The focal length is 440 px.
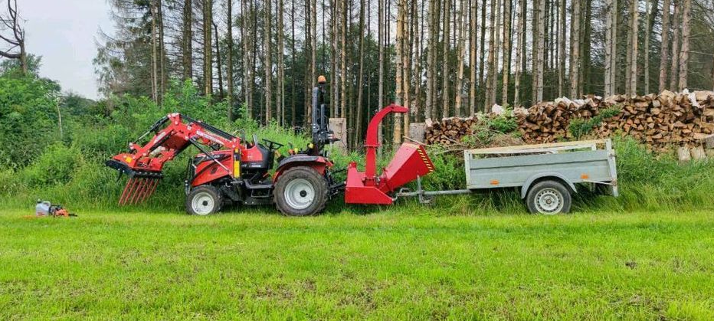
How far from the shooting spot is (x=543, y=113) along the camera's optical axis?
912 centimetres

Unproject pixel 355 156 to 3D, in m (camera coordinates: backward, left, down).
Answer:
(-9.30, 0.02, -0.08)

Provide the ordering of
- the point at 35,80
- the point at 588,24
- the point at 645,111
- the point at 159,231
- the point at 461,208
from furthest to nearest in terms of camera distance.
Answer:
the point at 588,24, the point at 35,80, the point at 645,111, the point at 461,208, the point at 159,231

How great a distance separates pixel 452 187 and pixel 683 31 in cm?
906

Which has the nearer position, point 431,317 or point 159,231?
point 431,317

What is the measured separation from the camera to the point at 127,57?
28558 millimetres

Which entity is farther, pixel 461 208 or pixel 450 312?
pixel 461 208

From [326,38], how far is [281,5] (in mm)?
7365

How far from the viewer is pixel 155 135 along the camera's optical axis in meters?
7.59

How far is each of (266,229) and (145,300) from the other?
2.85 metres

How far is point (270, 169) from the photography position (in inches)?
314

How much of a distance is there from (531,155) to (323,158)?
3.32 metres

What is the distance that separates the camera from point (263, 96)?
2541 cm

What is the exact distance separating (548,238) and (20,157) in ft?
38.0

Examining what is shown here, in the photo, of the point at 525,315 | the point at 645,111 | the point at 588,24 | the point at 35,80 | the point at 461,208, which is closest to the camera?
the point at 525,315

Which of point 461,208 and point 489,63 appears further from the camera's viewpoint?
point 489,63

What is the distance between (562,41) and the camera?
18.5 m

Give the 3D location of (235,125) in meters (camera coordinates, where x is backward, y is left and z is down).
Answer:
(-11.58, 3.20, -0.93)

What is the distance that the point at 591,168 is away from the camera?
21.4ft

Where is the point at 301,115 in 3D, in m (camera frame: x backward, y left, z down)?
(-27.21, 3.44, -2.80)

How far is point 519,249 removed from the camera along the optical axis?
425cm

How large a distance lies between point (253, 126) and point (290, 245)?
27.0ft

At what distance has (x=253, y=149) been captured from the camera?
7608 mm
